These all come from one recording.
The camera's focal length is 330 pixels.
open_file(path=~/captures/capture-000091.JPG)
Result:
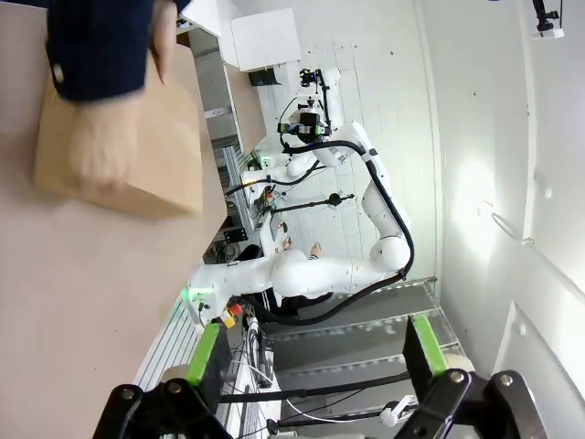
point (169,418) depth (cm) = 8.6
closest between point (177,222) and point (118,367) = point (118,367)
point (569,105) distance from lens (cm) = 124.1
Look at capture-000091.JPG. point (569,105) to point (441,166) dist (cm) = 214.2
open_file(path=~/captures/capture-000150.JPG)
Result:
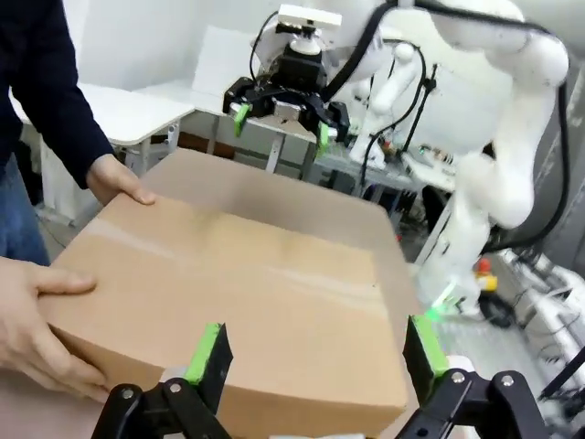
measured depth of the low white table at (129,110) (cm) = 104.2
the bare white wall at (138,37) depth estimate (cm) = 167.9
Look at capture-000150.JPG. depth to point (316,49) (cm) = 37.6
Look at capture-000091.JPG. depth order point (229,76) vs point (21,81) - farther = point (229,76)
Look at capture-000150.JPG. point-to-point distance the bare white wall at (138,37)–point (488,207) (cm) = 206.1
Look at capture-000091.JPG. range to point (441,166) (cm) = 337.6
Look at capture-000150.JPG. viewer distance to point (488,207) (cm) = 66.1
